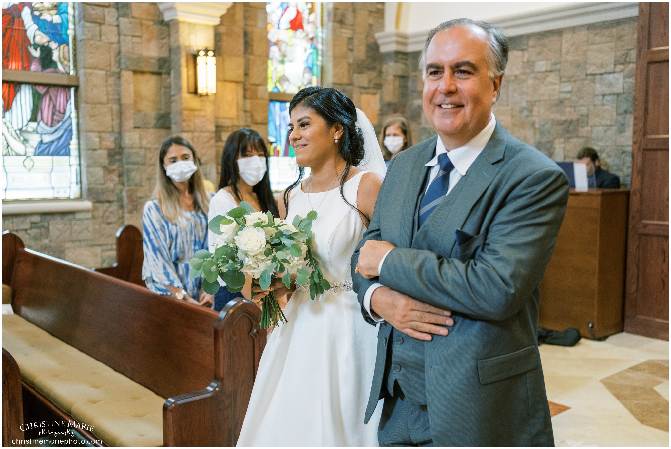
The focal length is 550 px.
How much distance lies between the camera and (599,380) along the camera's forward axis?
12.3 ft

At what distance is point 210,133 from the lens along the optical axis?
5.73m

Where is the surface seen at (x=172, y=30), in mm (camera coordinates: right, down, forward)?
(-1653, -1965, 5590)

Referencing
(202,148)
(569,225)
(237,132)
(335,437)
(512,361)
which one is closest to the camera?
(512,361)

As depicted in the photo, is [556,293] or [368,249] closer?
[368,249]

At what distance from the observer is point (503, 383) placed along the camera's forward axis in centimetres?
124

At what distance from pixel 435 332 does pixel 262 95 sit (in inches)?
222

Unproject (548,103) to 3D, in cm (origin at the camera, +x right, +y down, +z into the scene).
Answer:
(238, -135, 613)

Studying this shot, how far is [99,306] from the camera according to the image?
310 centimetres

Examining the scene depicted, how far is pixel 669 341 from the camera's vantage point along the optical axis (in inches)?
140

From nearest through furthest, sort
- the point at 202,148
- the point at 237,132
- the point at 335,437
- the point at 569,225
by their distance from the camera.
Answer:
the point at 335,437
the point at 237,132
the point at 569,225
the point at 202,148

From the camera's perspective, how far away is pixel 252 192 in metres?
3.18

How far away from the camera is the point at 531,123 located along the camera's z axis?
248 inches

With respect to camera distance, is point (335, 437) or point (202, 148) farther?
point (202, 148)

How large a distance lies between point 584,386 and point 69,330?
3308 millimetres

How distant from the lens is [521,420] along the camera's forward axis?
4.16ft

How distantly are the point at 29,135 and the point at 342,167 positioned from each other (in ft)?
14.3

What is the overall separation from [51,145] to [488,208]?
16.9ft

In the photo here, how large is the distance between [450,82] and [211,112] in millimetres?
4789

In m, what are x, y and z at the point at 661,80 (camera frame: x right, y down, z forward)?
(2.70, -1.19, 4.57)

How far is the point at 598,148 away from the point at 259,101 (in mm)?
3753

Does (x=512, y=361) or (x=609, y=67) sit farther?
(x=609, y=67)

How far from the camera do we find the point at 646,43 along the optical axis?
462cm
